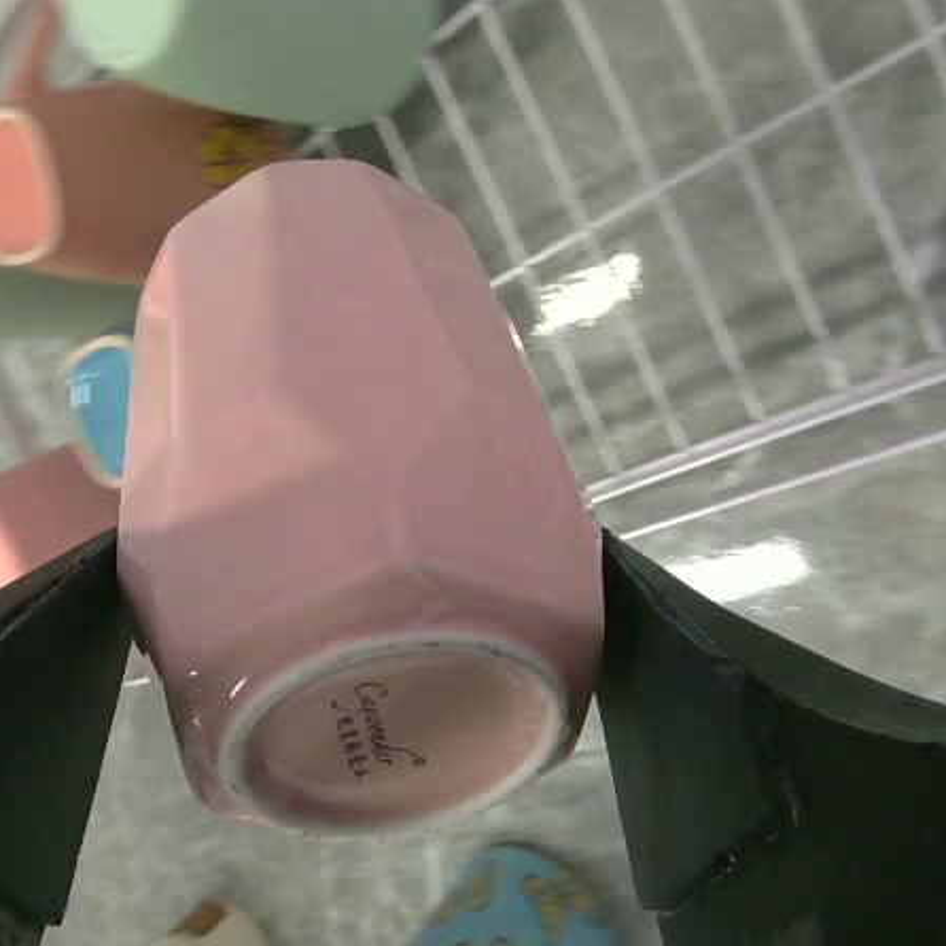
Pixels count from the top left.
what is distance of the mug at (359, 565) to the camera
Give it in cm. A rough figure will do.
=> Maybe 10 cm.
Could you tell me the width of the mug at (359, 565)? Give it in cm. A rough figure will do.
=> The mug at (359, 565): about 7 cm.
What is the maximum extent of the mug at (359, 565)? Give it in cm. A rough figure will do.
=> close to 12 cm
